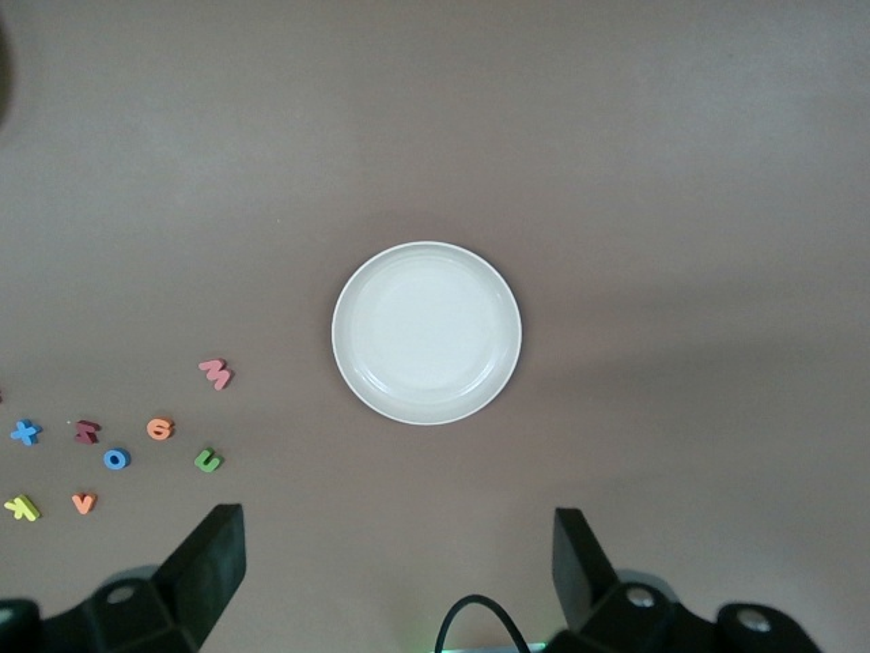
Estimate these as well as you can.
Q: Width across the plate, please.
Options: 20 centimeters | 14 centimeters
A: 20 centimeters
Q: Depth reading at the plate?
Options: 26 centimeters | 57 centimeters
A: 57 centimeters
